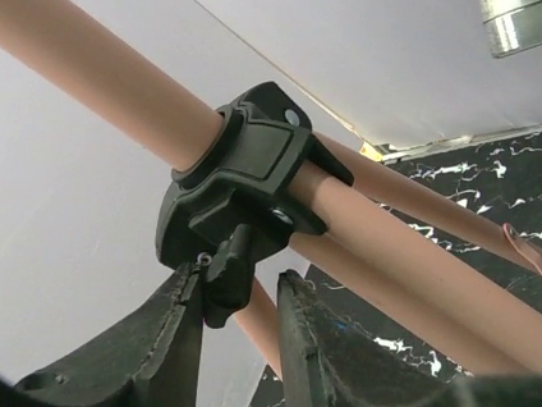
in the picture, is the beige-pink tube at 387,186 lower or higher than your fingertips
higher

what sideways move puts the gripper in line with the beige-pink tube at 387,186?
right 5.5cm

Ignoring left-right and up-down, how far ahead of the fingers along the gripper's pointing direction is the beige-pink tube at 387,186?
approx. 5.9cm

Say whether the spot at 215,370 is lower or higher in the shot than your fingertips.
lower

